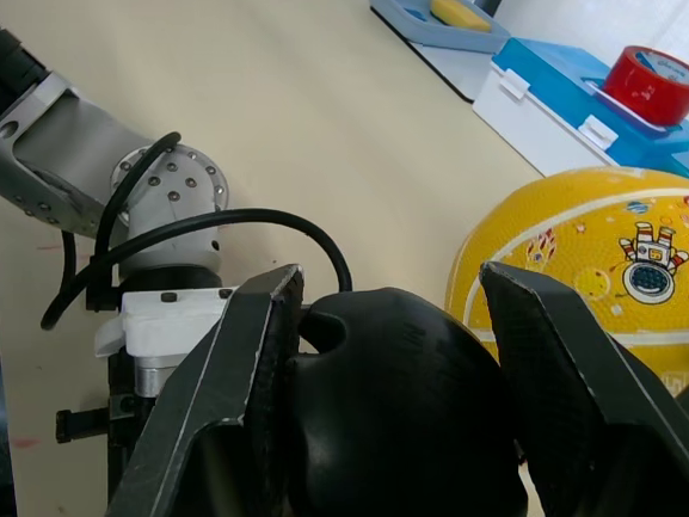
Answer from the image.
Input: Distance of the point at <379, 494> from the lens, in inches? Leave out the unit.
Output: 2.6
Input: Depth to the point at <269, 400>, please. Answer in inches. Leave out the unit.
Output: 2.7
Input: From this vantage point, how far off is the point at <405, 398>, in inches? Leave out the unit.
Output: 2.9
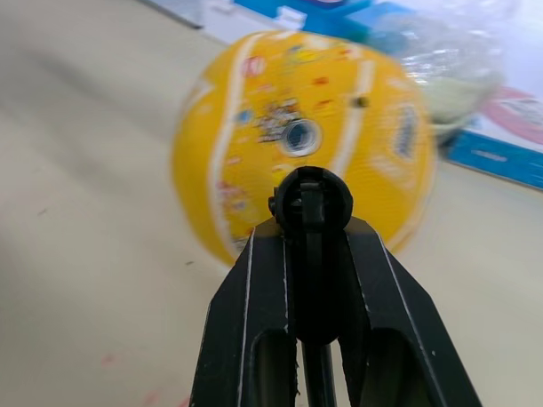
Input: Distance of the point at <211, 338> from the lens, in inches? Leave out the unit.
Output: 2.4
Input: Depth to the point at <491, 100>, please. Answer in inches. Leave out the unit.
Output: 18.4
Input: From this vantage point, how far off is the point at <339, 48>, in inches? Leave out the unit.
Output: 7.2
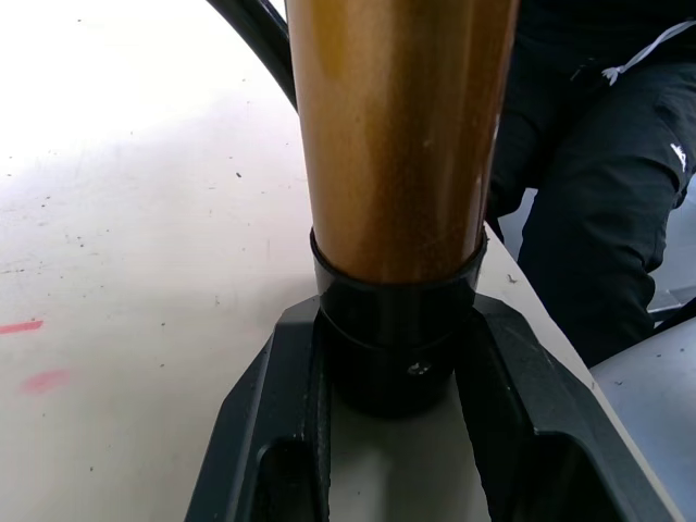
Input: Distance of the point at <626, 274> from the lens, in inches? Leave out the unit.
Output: 15.8
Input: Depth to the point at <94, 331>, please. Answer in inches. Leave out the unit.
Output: 4.3
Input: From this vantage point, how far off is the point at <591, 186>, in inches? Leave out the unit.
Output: 17.6
